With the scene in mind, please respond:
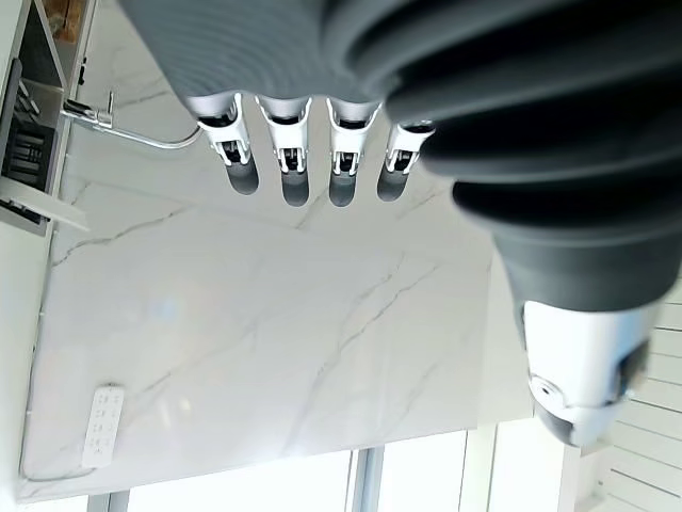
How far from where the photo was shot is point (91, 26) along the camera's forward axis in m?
0.597

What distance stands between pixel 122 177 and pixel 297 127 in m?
0.681

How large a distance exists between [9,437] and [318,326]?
0.593 m

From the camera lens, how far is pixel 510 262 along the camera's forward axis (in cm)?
10.0

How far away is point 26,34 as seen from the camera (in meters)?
0.411

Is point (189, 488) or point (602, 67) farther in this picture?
point (189, 488)

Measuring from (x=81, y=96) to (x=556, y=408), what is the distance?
0.821 meters

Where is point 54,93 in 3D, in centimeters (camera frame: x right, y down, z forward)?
(-45.7, -28.3, 51.8)

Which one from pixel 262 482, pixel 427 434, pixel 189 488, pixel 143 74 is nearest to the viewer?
pixel 143 74

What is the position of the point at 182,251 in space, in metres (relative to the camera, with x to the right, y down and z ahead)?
(-0.353, -0.050, 0.715)

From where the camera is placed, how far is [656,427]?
51.75 inches

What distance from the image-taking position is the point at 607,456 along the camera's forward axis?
1444mm

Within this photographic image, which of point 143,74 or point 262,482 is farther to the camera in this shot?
point 262,482

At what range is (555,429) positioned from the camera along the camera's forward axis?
0.158 m

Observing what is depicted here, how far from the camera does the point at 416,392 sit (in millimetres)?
1033

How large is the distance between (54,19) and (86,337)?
1.789ft

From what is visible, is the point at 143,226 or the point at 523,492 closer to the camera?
the point at 143,226

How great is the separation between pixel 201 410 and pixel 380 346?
49.1 centimetres

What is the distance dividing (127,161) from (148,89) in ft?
0.488

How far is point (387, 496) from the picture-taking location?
1.168 m

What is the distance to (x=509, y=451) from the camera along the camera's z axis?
141.3 centimetres

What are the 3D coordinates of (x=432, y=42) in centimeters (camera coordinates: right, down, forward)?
(1.4, -4.0, 5.7)

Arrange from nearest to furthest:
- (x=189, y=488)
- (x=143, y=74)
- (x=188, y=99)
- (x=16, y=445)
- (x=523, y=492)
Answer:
(x=188, y=99) → (x=16, y=445) → (x=143, y=74) → (x=189, y=488) → (x=523, y=492)
